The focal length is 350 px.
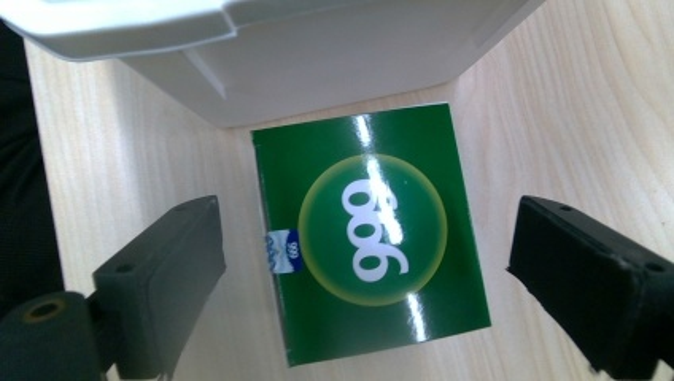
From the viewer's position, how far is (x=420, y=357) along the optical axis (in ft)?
0.637

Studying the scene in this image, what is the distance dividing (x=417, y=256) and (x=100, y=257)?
0.178 metres

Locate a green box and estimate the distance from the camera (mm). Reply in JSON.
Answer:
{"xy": [369, 230], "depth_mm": 124}

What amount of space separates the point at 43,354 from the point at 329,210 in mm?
86

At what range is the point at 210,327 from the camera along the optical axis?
0.635 feet

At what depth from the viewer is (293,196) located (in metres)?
0.125

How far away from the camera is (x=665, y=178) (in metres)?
0.205

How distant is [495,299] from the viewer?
19.7cm

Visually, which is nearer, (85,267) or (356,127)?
(356,127)

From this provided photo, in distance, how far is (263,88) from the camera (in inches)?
5.68

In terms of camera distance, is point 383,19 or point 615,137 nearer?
point 383,19

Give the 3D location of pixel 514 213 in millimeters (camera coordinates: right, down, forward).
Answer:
(104, 14, 201)

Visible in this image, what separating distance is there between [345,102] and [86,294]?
183mm

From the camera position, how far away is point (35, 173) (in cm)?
25.9

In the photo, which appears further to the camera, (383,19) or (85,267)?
(85,267)

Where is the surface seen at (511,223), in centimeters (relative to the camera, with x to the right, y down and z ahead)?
(10.2, 1.9, 20.1)

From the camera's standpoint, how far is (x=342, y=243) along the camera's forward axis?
4.86 inches

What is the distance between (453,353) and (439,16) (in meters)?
0.174
